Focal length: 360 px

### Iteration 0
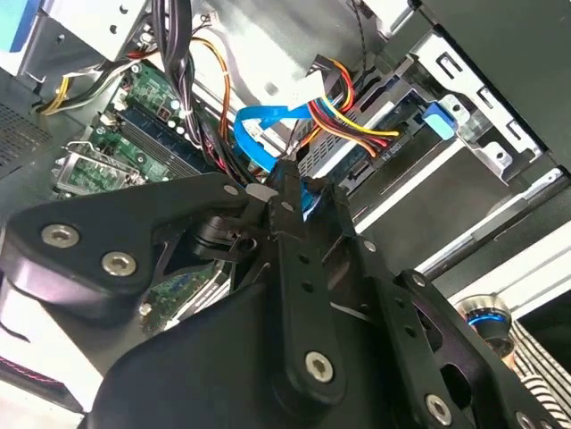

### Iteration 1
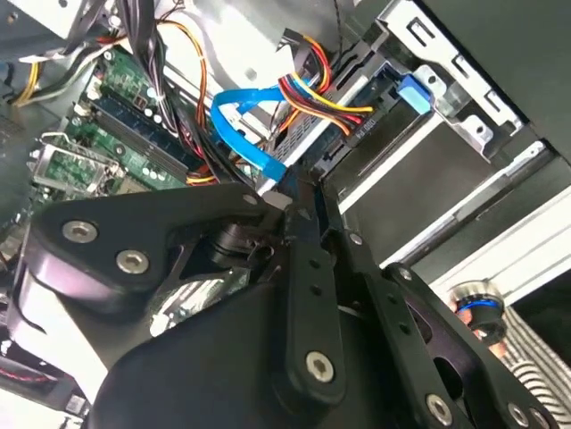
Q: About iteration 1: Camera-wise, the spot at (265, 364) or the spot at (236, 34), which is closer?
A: spot at (265, 364)
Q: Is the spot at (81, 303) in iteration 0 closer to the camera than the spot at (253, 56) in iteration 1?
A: yes

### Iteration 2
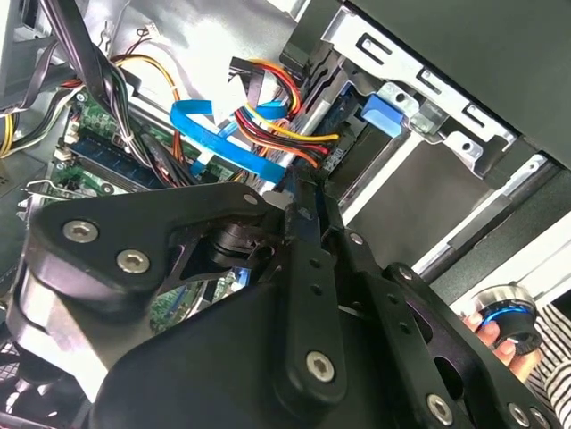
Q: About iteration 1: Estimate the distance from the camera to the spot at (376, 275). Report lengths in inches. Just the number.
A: 4.3
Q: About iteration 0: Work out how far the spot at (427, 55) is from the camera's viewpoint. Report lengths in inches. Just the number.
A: 5.8
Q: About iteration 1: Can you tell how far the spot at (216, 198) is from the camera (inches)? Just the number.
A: 4.0
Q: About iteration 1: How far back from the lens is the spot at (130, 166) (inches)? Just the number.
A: 13.6
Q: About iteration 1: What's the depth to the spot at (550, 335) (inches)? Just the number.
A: 26.4
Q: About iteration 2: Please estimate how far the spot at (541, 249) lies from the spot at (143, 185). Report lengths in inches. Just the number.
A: 15.6
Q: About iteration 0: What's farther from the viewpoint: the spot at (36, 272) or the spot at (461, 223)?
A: spot at (461, 223)
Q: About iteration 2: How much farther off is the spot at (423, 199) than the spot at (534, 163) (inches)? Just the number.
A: 3.2
